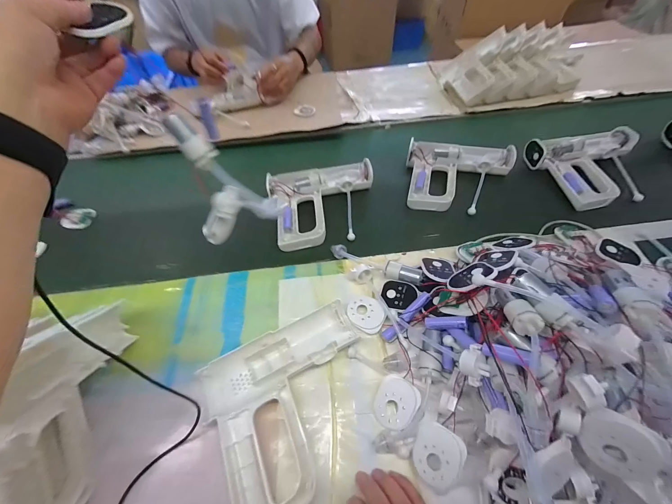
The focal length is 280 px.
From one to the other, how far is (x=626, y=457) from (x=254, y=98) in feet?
3.178

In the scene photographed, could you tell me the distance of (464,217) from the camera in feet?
1.786

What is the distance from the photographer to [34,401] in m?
0.270

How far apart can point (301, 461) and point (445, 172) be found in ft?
1.815

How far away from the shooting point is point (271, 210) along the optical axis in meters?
0.342

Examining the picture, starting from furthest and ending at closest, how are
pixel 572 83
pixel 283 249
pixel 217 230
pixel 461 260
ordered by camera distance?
pixel 572 83 → pixel 283 249 → pixel 461 260 → pixel 217 230

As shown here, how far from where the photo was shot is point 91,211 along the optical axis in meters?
0.594

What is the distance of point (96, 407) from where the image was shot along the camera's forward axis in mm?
327

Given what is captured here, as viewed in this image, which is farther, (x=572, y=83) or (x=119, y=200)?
(x=572, y=83)

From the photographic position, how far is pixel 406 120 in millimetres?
736

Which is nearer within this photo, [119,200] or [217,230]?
[217,230]

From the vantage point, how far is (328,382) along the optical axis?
36.7cm

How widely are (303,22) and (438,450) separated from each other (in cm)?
117.0

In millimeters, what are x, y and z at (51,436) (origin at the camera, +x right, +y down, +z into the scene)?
(-282, 182, 280)

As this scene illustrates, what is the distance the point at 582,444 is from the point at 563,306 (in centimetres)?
12.3

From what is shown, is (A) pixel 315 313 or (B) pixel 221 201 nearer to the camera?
(B) pixel 221 201

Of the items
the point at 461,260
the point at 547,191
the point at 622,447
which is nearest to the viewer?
the point at 622,447

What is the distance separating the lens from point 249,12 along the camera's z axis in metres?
0.906

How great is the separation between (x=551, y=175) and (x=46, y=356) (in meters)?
0.846

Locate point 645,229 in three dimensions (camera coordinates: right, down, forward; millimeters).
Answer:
(520, -38, 474)

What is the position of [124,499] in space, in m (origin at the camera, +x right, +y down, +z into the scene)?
(-0.227, 0.266, 0.304)

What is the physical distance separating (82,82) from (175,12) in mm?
902

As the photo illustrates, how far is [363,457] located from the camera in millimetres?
325
